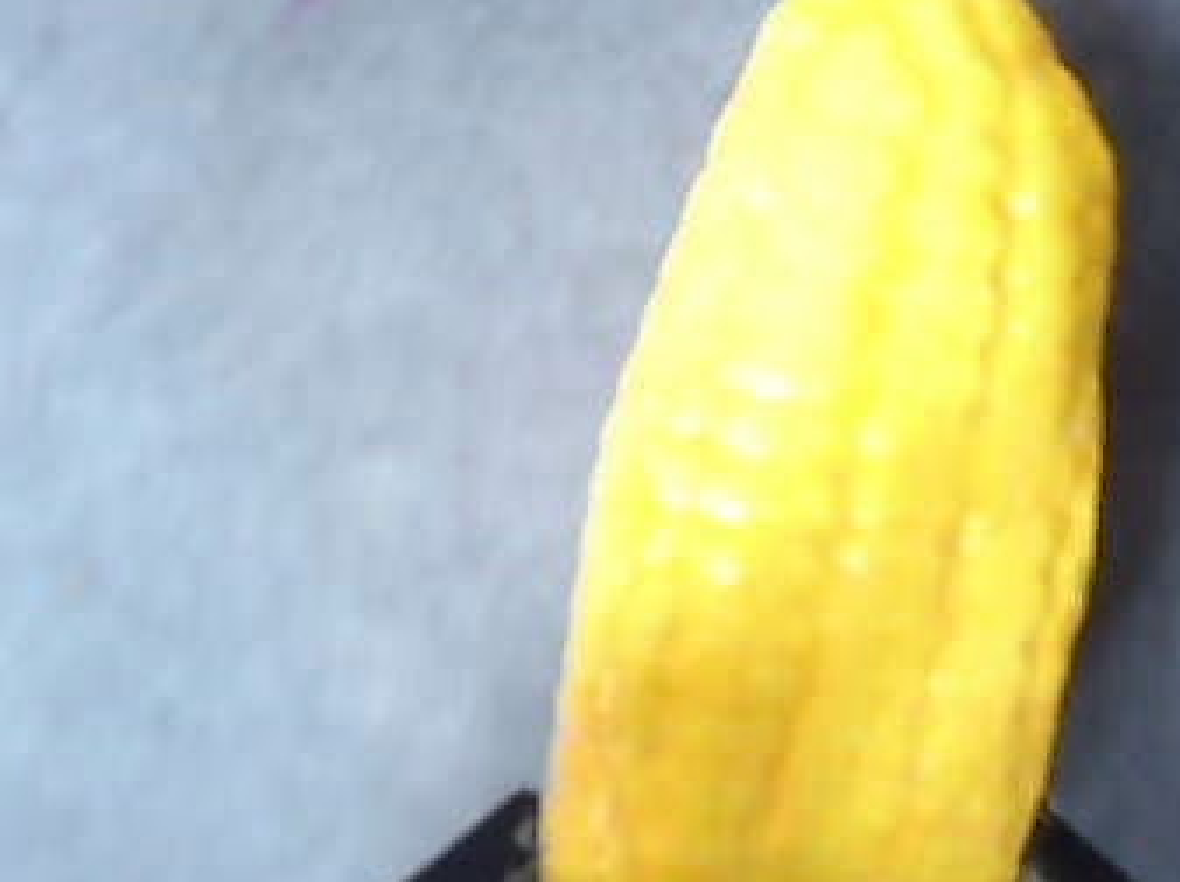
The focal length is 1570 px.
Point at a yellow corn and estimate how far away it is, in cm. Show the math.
Position in the image: (845, 477)
Opposite edges: (573, 629), (1054, 704)
Size in pixels = √((1054 − 573)² + (704 − 629)²) = 487 px
Actual size ≈ 3.5 cm
Depth = focal length × actual size ÷ size in pixels = 1570 × 3.5 ÷ 487 = 11.3 cm
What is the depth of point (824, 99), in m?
0.114
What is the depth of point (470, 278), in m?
0.149
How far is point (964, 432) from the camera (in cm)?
11.1
